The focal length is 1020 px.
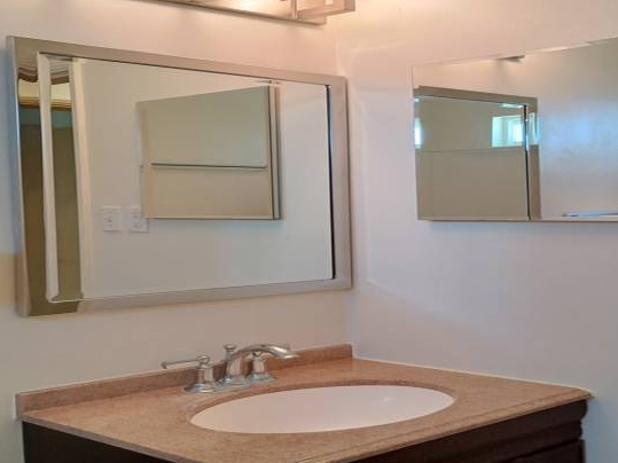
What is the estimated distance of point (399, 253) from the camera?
2451 mm

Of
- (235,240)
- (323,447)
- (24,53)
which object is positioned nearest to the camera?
(323,447)

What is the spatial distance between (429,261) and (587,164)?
0.49 m

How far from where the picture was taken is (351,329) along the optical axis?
102 inches

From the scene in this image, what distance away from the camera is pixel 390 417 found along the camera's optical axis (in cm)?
223

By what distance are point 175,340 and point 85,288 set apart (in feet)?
0.88

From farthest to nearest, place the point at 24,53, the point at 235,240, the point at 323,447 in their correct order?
the point at 235,240
the point at 24,53
the point at 323,447

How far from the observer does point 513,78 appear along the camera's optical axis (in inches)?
84.5

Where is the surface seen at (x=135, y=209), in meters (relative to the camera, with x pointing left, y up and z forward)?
(0.37, 0.05, 2.19)

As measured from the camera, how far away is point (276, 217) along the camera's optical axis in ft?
8.05

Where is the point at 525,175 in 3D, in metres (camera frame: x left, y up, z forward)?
(-0.46, 0.12, 2.14)

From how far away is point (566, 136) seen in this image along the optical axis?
206cm

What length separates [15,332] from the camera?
2020mm

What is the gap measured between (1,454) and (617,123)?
137cm

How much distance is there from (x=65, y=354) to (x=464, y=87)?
1.03m

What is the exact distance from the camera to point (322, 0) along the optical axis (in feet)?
8.10

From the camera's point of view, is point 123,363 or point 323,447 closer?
point 323,447

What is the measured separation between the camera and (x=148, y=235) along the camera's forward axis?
2209mm

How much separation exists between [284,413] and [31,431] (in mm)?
538

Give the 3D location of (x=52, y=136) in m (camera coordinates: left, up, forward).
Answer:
(0.52, 0.19, 2.05)

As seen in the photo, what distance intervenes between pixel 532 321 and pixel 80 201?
99 centimetres

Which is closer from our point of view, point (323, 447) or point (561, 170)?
point (323, 447)

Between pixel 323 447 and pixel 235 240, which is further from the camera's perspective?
pixel 235 240
